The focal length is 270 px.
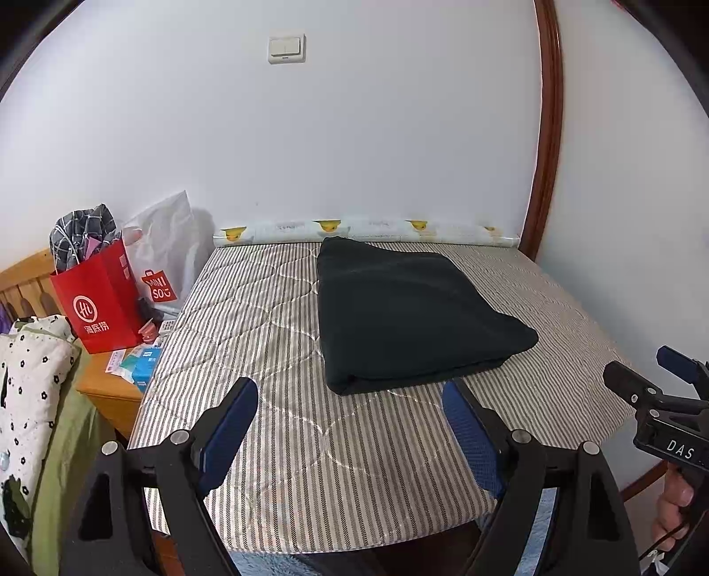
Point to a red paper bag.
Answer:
[102, 306]

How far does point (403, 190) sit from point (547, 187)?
1.745 feet

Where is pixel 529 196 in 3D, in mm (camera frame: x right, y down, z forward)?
(619, -384, 740)

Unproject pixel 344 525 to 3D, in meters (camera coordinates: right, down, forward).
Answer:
(-0.005, 0.201, 0.193)

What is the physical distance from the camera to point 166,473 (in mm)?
54

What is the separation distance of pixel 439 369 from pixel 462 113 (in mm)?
699

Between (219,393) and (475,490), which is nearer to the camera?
(475,490)

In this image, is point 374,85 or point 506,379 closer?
point 506,379

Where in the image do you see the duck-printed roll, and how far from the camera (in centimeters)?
[364, 231], 68.1 centimeters

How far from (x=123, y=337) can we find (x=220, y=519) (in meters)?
0.610

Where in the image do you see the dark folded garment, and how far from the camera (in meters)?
(412, 315), 0.347 meters

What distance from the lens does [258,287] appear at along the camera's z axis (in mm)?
504

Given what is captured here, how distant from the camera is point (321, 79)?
490mm

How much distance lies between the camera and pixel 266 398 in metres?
0.309

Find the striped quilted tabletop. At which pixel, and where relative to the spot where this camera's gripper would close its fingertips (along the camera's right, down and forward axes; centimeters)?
(284, 443), offset (-7.1, 11.1, 13.1)

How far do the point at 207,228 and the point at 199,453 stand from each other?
73.4 centimetres

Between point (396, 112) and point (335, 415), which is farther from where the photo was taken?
point (396, 112)

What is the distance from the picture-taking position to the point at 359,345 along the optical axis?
12.19 inches

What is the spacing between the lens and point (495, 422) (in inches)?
3.10

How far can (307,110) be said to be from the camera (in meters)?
0.535

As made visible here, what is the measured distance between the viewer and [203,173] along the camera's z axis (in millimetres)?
573
